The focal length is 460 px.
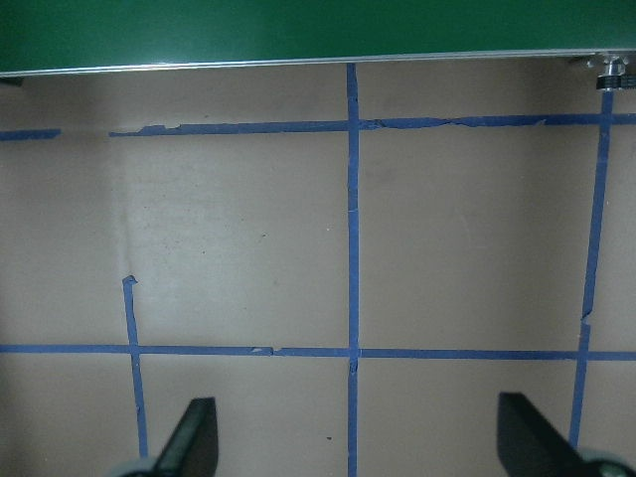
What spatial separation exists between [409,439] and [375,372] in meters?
0.09

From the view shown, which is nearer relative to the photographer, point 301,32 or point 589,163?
point 301,32

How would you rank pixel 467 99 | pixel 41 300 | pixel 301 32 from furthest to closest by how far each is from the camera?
pixel 41 300 → pixel 467 99 → pixel 301 32

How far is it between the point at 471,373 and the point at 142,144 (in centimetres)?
42.0

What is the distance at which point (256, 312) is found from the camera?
0.50 meters

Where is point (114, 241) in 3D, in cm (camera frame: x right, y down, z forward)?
(-22.3, 0.4, 49.4)

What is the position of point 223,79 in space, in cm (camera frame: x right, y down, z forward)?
(-9.8, -15.7, 45.3)

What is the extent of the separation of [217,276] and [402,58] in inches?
11.21

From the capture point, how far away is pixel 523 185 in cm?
45.0

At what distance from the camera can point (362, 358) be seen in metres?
0.50

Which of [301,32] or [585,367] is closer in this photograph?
[301,32]

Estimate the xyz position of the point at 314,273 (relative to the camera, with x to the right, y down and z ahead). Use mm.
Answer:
(-8, 38, 483)

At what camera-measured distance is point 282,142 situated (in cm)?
46.0

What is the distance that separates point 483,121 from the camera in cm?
44.2

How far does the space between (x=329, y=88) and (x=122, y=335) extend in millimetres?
349

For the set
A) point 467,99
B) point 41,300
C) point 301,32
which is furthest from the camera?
point 41,300

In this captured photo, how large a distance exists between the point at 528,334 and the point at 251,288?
0.29 m

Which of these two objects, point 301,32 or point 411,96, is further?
point 411,96

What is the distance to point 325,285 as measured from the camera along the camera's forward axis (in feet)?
1.59

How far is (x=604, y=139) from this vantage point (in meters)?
0.44

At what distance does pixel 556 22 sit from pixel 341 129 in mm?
201

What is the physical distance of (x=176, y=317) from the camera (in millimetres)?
505

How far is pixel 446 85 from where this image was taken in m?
0.44
